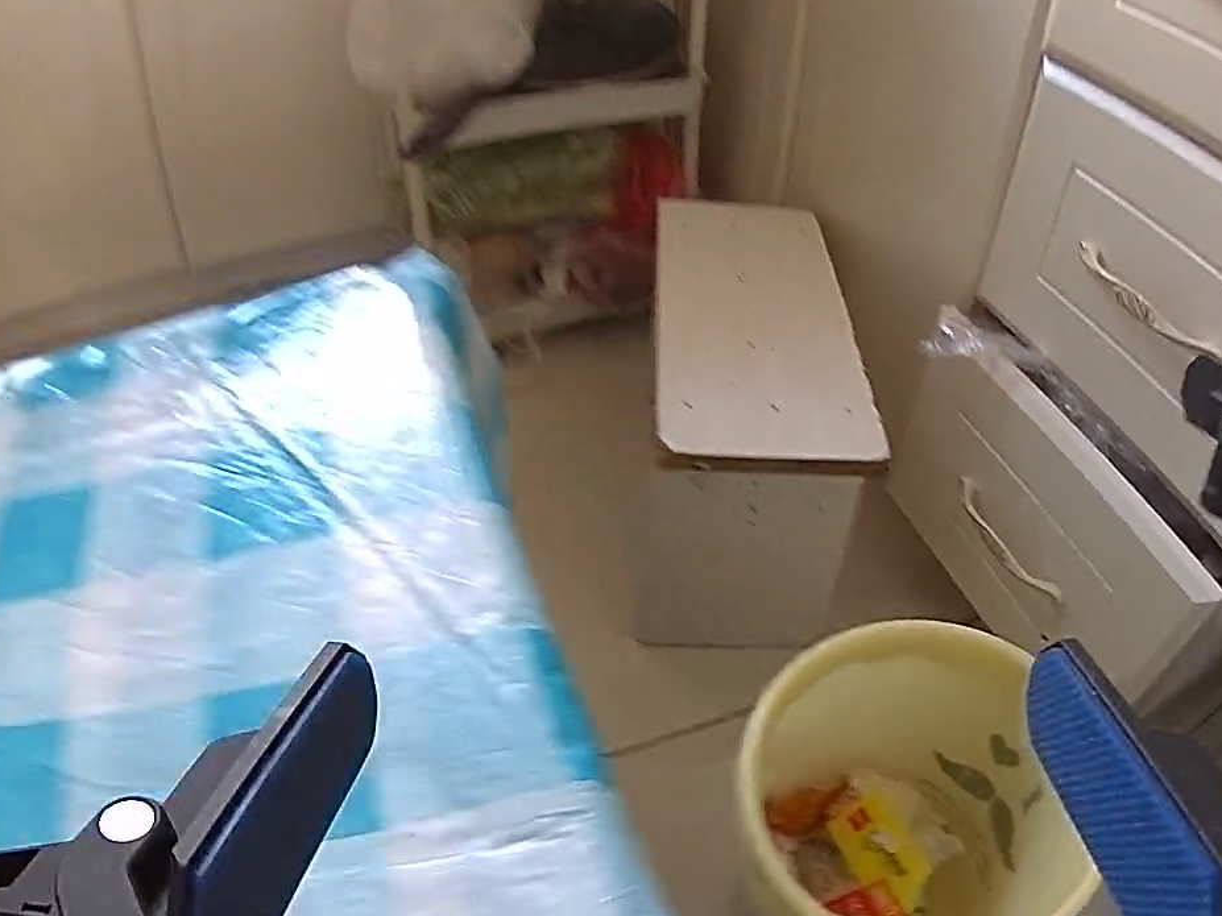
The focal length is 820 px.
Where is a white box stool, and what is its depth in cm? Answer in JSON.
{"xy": [771, 438], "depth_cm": 58.0}
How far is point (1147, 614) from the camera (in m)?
0.49
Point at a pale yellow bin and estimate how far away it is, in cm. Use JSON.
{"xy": [911, 699], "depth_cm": 50.7}
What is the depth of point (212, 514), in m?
0.27
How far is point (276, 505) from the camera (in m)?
0.28
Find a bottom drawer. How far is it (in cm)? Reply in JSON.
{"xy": [1043, 533], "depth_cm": 58.6}
